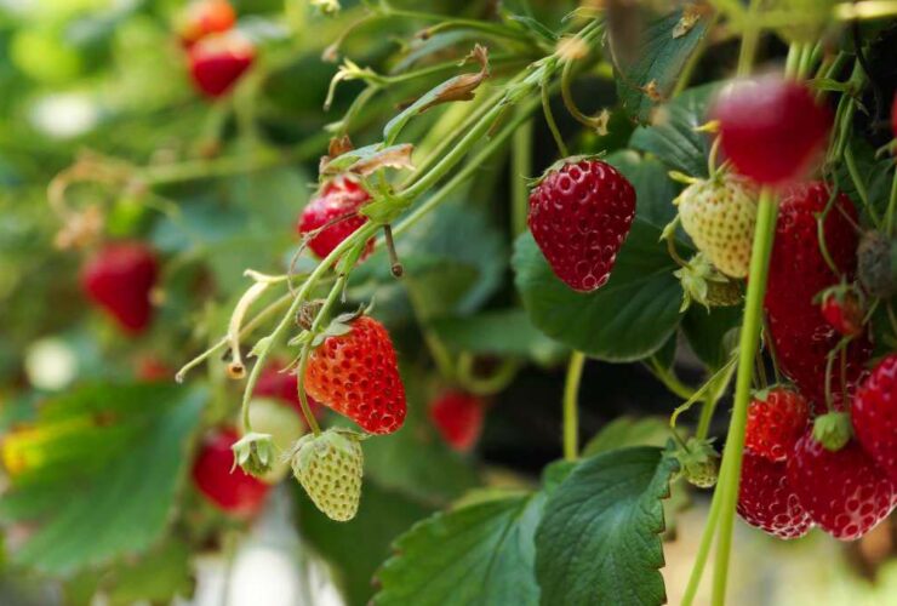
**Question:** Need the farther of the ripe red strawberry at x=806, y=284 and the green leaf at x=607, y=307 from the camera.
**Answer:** the green leaf

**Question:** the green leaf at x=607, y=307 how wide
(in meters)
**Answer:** 0.052 m

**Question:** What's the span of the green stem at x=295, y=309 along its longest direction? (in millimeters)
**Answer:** 66 mm

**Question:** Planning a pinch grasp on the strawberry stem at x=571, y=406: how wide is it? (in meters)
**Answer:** 0.005 m

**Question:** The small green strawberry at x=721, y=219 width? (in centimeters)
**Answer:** 1.9 cm

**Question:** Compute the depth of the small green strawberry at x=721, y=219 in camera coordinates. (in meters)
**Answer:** 0.473 m

